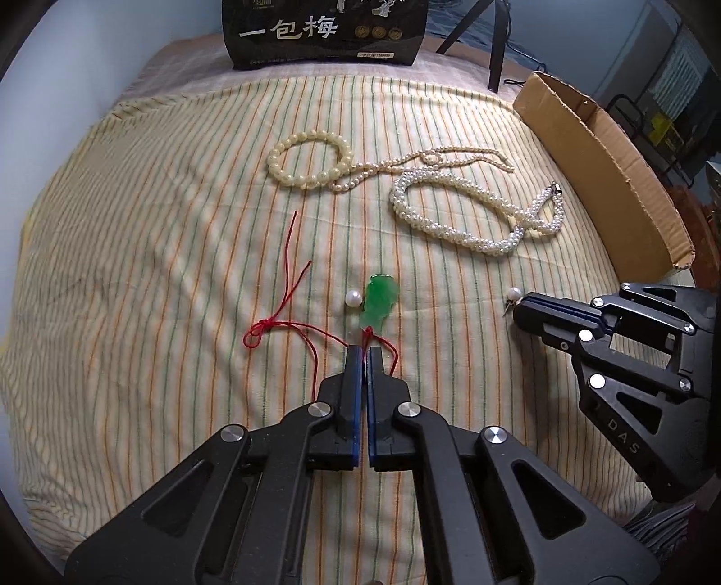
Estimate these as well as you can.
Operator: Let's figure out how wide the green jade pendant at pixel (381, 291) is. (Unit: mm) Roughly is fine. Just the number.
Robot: 15
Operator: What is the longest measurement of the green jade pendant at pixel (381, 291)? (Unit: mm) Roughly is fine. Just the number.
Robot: 29
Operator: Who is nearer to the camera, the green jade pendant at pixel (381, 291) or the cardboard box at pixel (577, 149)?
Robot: green jade pendant
